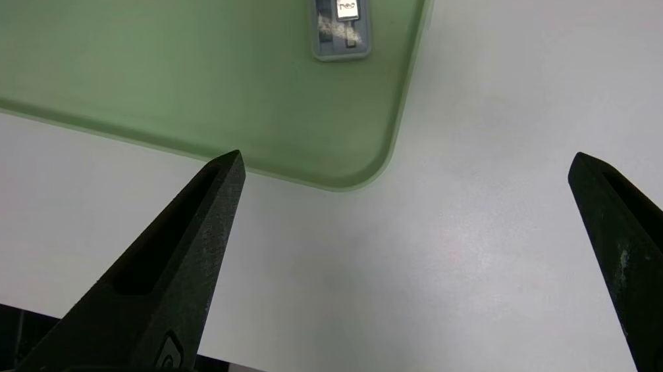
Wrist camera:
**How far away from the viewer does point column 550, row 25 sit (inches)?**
9.7 in.

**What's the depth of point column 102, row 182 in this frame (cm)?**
30.4 cm.

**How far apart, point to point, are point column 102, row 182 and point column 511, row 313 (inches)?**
11.4 in.

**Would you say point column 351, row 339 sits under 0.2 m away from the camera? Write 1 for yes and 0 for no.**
0

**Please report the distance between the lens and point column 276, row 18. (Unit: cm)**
26.8 cm.

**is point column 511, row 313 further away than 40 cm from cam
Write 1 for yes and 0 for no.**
0

